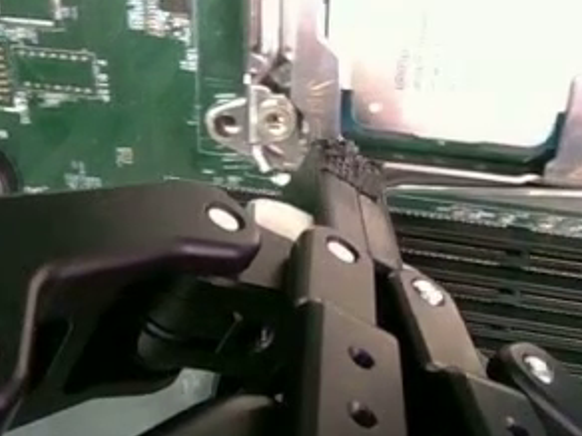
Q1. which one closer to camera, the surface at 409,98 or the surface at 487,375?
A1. the surface at 487,375

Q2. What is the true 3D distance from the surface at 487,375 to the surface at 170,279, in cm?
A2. 5.1 centimeters

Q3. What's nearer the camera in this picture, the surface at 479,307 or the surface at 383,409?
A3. the surface at 383,409

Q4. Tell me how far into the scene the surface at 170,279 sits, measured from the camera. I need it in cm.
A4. 10.5 centimeters

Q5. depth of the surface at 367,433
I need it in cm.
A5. 8.0 centimeters

